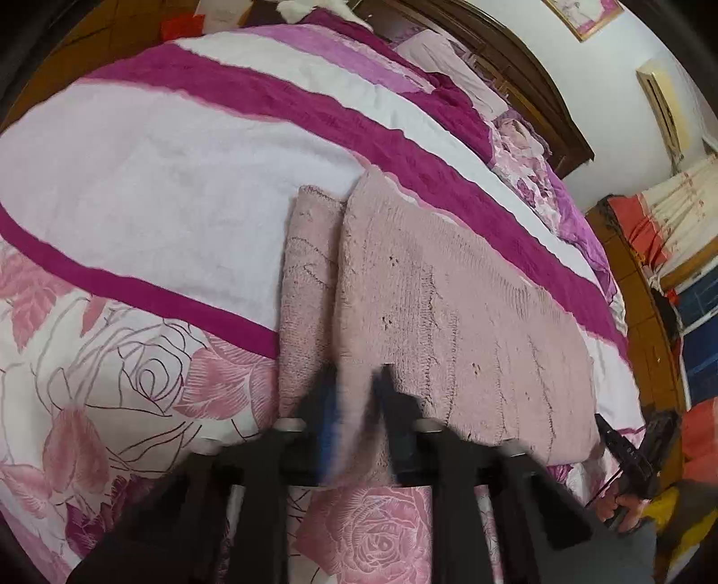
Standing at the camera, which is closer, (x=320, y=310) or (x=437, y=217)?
(x=320, y=310)

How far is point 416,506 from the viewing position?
0.404 ft

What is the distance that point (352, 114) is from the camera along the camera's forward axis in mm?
343

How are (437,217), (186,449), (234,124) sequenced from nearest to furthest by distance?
(186,449) < (234,124) < (437,217)

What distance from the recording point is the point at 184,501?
0.05m

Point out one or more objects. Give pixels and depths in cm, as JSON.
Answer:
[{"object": "bedspread", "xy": [134, 189], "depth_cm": 12.4}, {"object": "pale pink knit sweater", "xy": [448, 306], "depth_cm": 20.0}]

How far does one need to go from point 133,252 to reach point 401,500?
200mm

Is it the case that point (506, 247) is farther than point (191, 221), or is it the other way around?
point (506, 247)

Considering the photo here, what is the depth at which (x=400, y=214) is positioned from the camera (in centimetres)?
22.6

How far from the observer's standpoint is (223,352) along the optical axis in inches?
4.68

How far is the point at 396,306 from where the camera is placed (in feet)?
0.56

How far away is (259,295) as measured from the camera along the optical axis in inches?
5.53

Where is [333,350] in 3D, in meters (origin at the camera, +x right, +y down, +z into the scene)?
(-0.013, 0.025, 0.140)

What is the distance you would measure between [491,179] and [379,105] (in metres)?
0.28

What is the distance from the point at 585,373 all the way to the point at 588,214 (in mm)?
2405

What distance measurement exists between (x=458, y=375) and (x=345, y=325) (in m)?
0.09

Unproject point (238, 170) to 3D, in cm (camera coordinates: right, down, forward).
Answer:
(-8.8, -9.6, 17.2)

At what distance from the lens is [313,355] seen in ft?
0.45
